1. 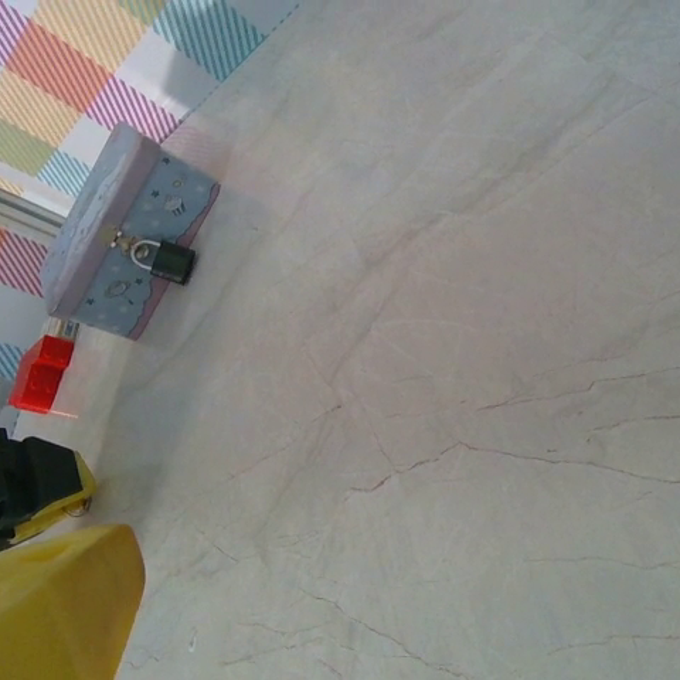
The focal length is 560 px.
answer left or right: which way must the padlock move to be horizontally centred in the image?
Right.
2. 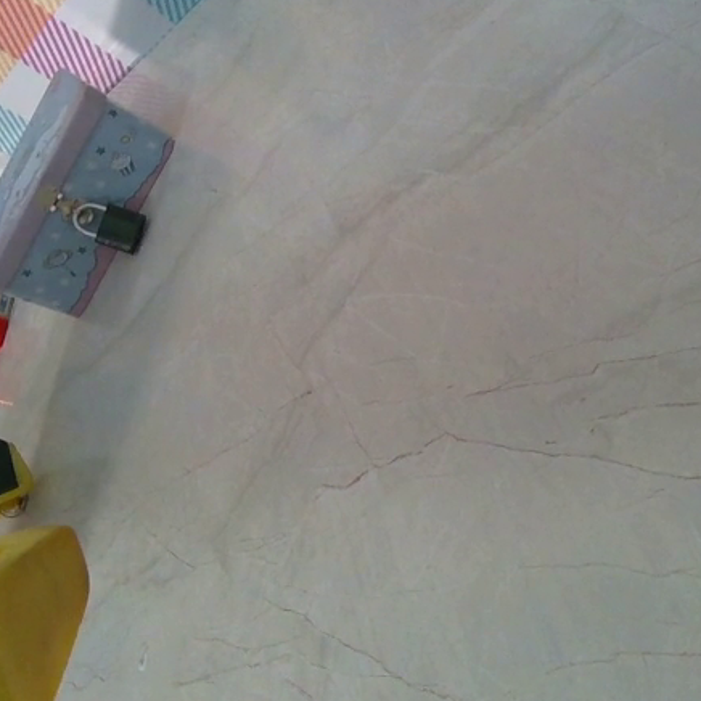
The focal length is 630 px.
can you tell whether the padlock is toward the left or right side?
Left.
